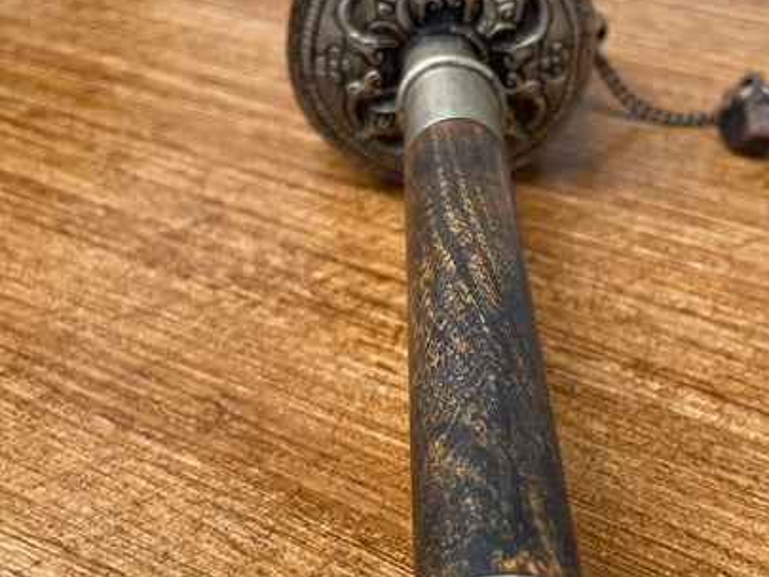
Find the distance between the chain and the camera.
42.4 cm
Check which of pixel (686,346) and pixel (635,572) is farther from the camera.
pixel (686,346)
Pixel (171,422) — depth?
32.8 cm
Can you tell how far pixel (213,496) is from the camera?
31.1 cm
